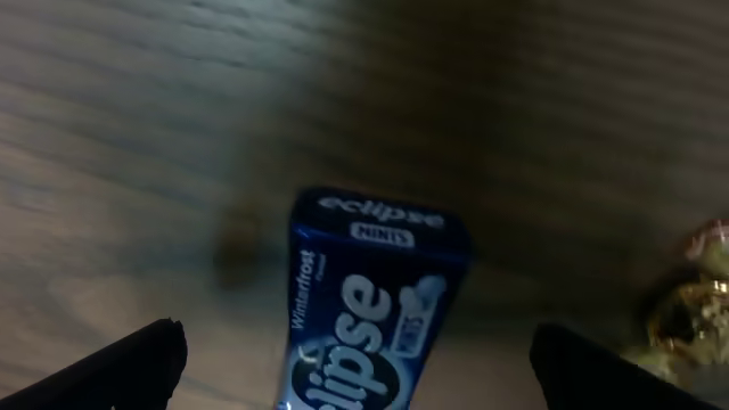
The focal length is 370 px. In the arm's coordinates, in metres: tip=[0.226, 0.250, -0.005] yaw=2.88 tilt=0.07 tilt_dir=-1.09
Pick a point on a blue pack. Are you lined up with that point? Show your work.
Blue pack: pixel (370, 308)
Spot straight below the gripper: (363, 323)
Offset right in the picture ≈ 0.002 m
Offset up in the picture ≈ 0.015 m
Picture right, in the arm's axes = (cos(yaw), sin(yaw)) = (cos(2.88), sin(2.88)) = (-0.966, 0.259)
Picture up, in the arm's axes = (-sin(yaw), cos(yaw)) = (-0.259, -0.966)
Move = offset right × picture right + offset up × picture up = 0.002 × (-0.966, 0.259) + 0.015 × (-0.259, -0.966) = (-0.006, -0.014) m
Target = tip + move = (0.226, 0.250) + (-0.006, -0.014) = (0.220, 0.236) m
Length of the move = √((-0.006)² + (-0.014)²) = 0.015 m
Lined up (within 0.02 m)? 0.015 < 0.02, so yes
